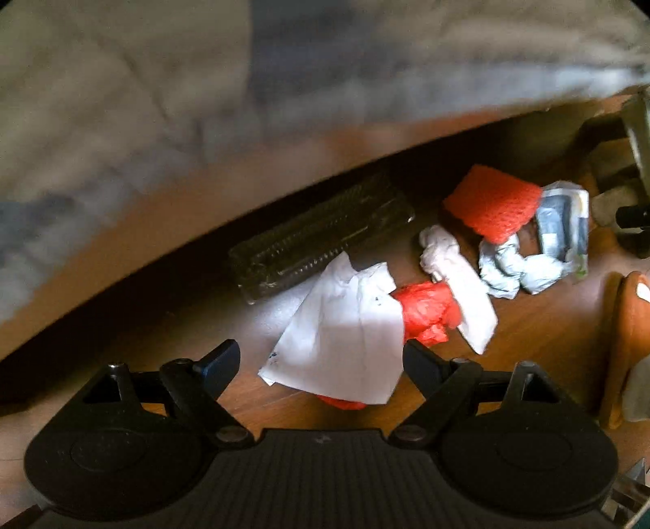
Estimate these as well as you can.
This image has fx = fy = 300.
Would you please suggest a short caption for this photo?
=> Gripper reaching for scattered litter
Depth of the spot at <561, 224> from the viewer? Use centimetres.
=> 29.4 centimetres
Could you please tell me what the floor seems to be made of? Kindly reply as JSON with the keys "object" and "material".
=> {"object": "floor", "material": "wood or wood-look laminate"}
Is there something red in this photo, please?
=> Yes, there are red items in the photo.
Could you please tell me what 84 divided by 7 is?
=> 84 divided by 7 is 12.
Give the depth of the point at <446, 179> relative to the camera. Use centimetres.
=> 31.2 centimetres
